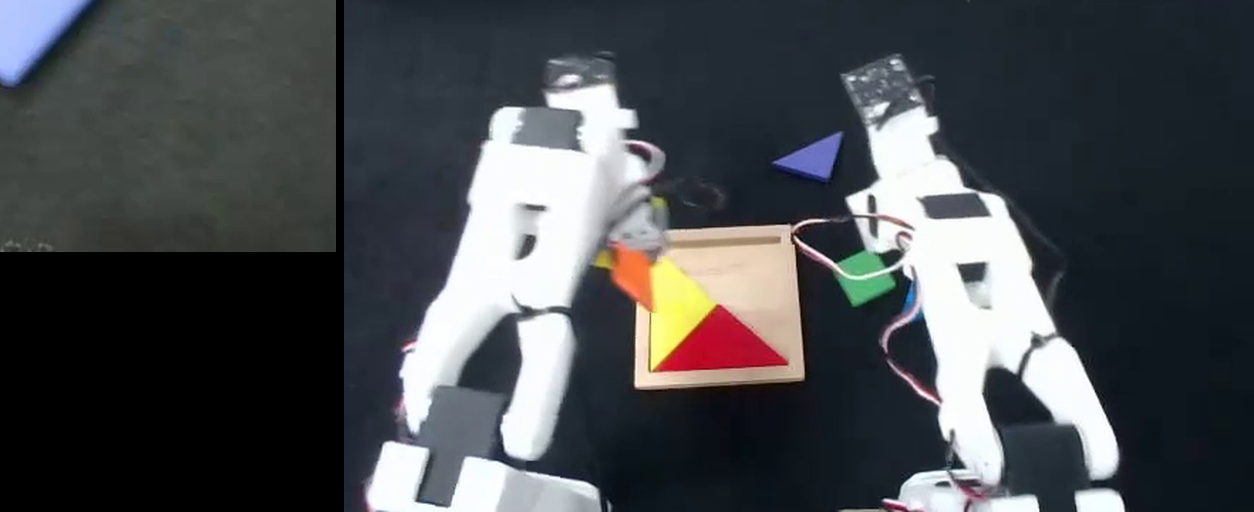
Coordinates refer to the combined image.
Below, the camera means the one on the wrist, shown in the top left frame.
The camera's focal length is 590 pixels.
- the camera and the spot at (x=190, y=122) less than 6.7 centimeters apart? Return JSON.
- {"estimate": false}
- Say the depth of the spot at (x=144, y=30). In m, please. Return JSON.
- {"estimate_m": 0.165}
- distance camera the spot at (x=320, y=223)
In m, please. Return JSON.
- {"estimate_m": 0.174}
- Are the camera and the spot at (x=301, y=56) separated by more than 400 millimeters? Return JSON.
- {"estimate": false}
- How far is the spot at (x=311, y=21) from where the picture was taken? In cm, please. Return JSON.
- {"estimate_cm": 17.8}
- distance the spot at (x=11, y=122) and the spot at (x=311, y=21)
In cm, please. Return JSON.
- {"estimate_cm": 8.8}
